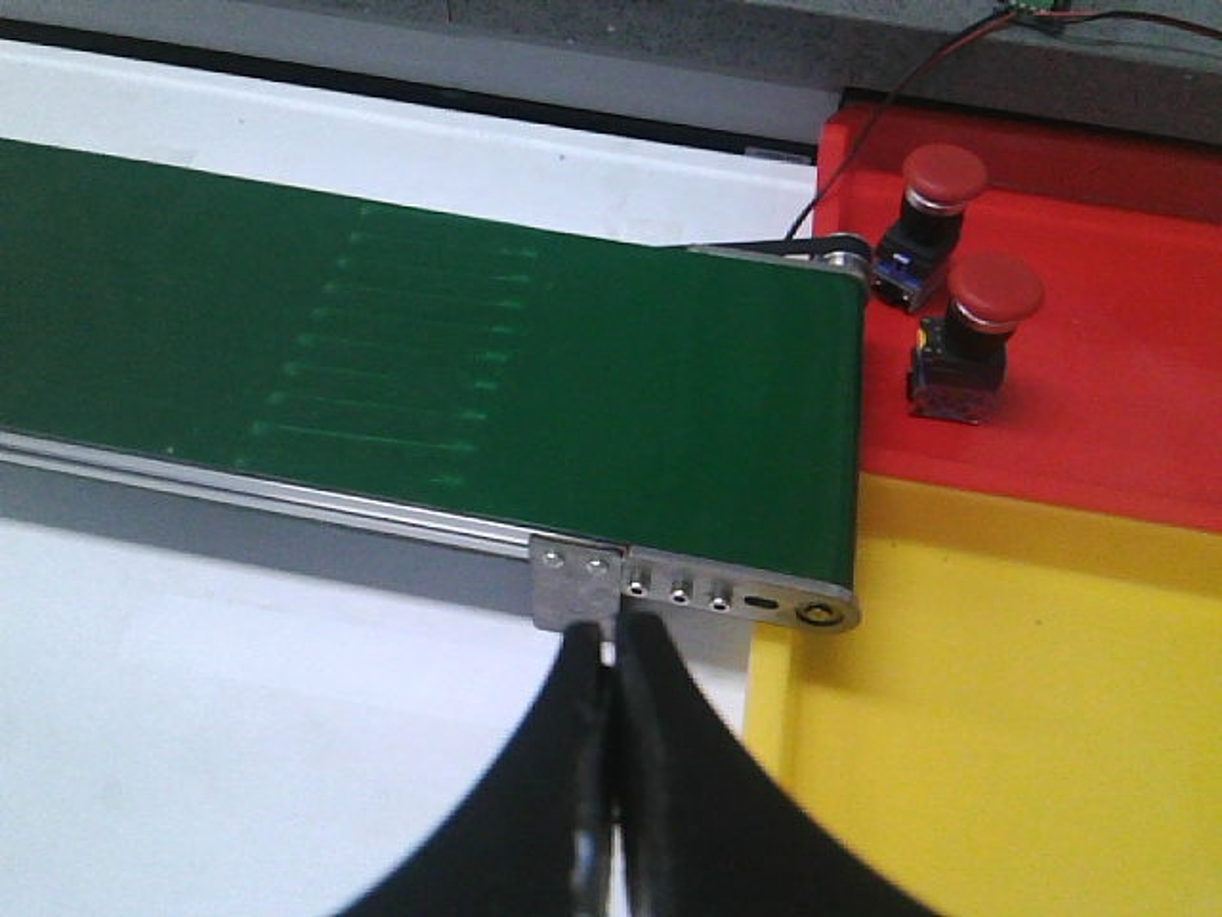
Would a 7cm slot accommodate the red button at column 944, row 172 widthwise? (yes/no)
yes
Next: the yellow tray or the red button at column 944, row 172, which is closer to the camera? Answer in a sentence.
Measured from the camera, the closer of the yellow tray and the red button at column 944, row 172 is the yellow tray.
